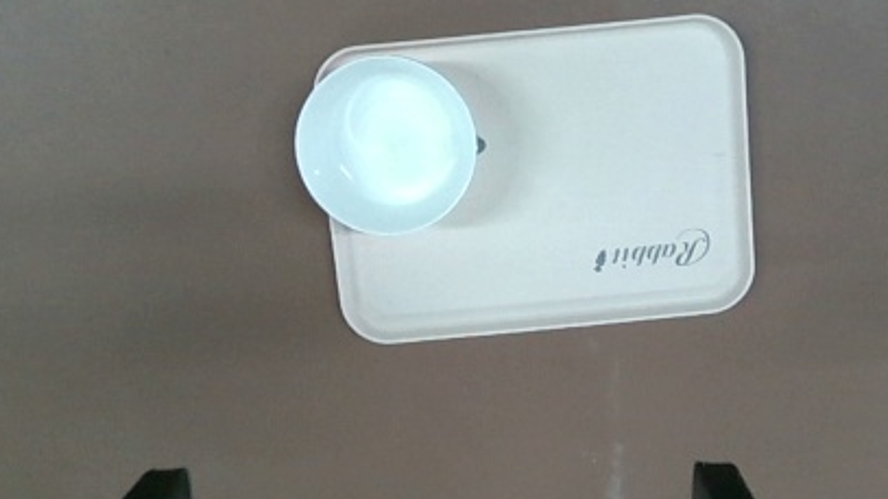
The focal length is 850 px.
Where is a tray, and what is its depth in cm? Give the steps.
Location: (649, 155)
Edges: (527, 34), (554, 327)
Span in the image = √((554 - 527)² + (327 - 34)²) = 294 px
Actual span ≈ 21.7 cm
Distance from the camera = focal length × actual span / span in the image = 850 × 21.7 / 294 = 62.7 cm
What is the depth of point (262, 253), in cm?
62.2
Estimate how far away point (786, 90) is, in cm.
60.9
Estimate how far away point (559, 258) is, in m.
0.624
